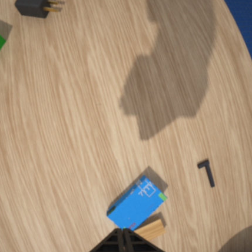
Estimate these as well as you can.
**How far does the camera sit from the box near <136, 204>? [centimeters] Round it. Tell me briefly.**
23 centimetres.

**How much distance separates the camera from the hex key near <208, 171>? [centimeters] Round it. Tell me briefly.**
About 26 centimetres.

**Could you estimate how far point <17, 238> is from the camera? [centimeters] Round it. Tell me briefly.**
Point <17, 238> sits about 23 centimetres away.

